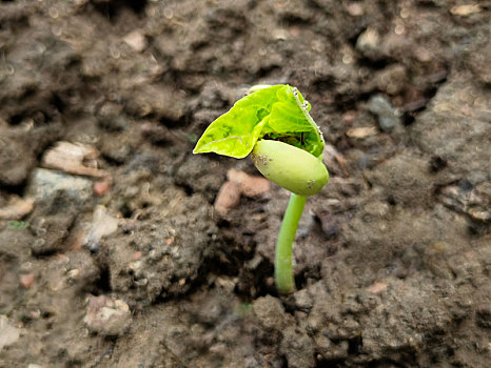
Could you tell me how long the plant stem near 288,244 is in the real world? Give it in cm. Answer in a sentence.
At full length, the plant stem near 288,244 measures close to 2.8 centimeters.
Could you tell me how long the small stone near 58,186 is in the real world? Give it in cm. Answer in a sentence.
At full length, the small stone near 58,186 measures close to 1.9 centimeters.
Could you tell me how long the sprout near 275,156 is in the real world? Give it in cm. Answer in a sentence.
At full length, the sprout near 275,156 measures close to 5.0 centimeters.
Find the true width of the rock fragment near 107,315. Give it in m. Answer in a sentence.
From the image, the width of the rock fragment near 107,315 is estimated at 0.013 meters.
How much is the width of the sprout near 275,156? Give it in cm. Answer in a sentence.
The real-world width of the sprout near 275,156 is close to 3.2 centimeters.
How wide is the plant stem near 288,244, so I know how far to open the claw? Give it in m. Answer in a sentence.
A gripper closing on the plant stem near 288,244 needs an opening of about 0.005 meters.
